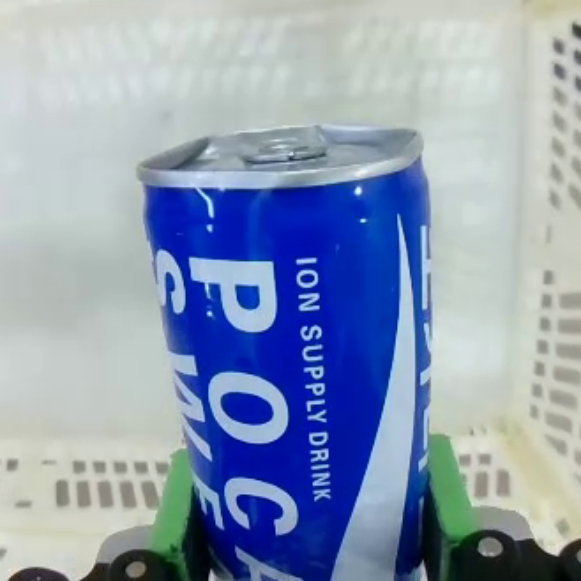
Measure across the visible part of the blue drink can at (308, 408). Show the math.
True span ~ 4.5 cm
Edges: (182, 426), (429, 392)
Span in the image = sqrt((429 - 182)**2 + (426 - 392)**2) = 249 px
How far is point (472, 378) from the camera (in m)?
0.336
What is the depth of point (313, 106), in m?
0.297
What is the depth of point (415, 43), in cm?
28.6
